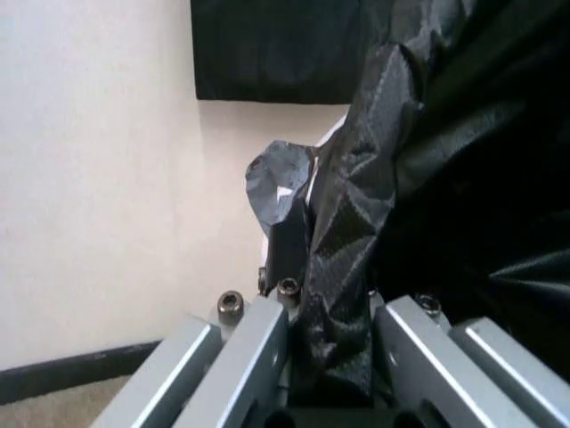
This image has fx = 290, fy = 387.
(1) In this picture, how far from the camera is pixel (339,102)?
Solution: Approximately 42.8cm.
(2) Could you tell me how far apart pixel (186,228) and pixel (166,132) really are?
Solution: Approximately 12.6cm.
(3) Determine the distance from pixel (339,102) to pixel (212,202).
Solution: Approximately 23.5cm.
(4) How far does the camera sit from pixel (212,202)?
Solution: Approximately 47.7cm.
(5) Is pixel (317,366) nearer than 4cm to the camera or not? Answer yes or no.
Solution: No.
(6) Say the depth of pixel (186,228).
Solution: Approximately 48.2cm.
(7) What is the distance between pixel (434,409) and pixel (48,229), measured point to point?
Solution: Approximately 52.3cm.
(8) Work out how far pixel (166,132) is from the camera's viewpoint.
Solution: Approximately 41.5cm.
